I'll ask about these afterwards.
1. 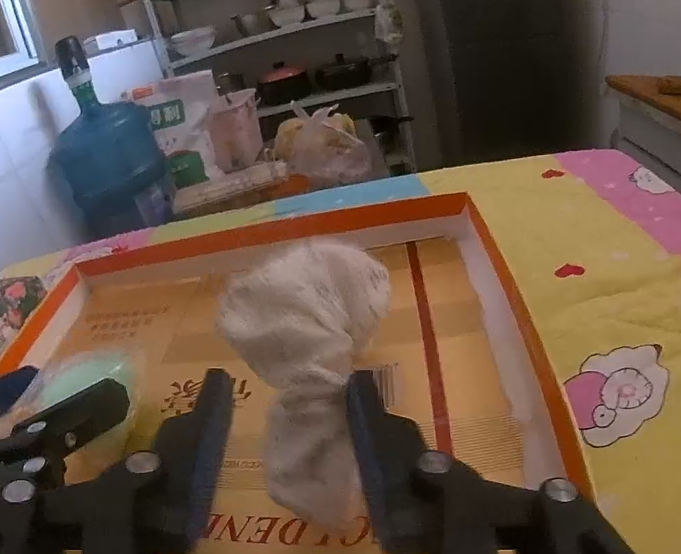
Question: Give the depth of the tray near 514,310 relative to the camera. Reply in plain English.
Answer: The range from the camera to the tray near 514,310 is 0.180 metres.

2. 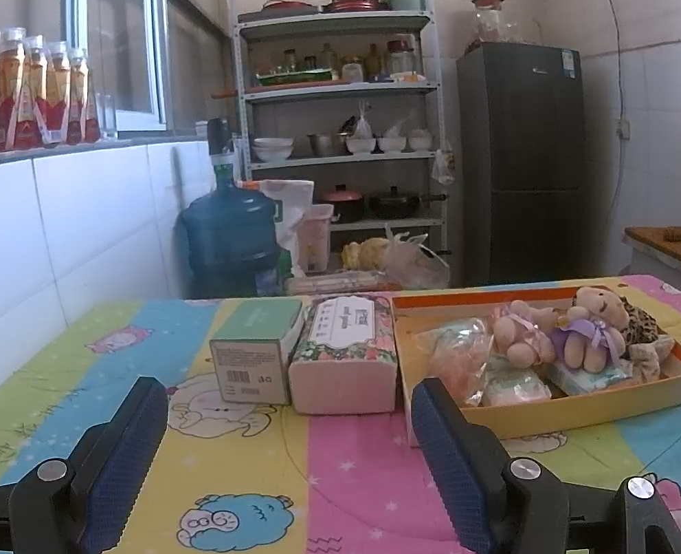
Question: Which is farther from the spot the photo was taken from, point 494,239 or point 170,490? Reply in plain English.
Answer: Comparing point 494,239 with point 170,490, the object at greater depth is point 494,239.

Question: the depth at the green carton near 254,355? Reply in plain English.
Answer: The camera is separated from the green carton near 254,355 by 0.346 metres.

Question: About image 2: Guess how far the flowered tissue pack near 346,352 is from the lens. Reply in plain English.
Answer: The flowered tissue pack near 346,352 lies at roughly 0.333 metres from the camera.

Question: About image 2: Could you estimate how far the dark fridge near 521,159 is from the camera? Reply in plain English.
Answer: Looking through the camera, the dark fridge near 521,159 is about 1.855 metres away.

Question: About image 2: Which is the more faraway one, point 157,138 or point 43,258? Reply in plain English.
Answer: For point 157,138 versus point 43,258, the deeper object is point 157,138.

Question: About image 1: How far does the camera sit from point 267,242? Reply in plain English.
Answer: Point 267,242 appears at a camera distance of 0.275 metres.

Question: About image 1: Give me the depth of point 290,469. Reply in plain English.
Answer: From the look of it, point 290,469 is 0.118 metres from the camera.

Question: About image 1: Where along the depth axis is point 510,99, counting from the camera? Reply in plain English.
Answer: Along the camera's viewing axis, point 510,99 is 1.581 metres out.

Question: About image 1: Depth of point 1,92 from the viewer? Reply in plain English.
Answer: The z-distance from the camera to point 1,92 is 0.659 metres.

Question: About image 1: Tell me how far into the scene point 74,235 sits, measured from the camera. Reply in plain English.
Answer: Relative to the camera, point 74,235 sits at a depth of 0.913 metres.

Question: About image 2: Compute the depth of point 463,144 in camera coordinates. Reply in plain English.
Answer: The camera is separated from point 463,144 by 2.227 metres.

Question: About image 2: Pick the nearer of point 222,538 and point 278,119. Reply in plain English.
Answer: Between point 222,538 and point 278,119, the lens is nearest to point 222,538.

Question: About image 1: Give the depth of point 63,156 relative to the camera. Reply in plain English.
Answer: Point 63,156 is at a depth of 0.828 metres.

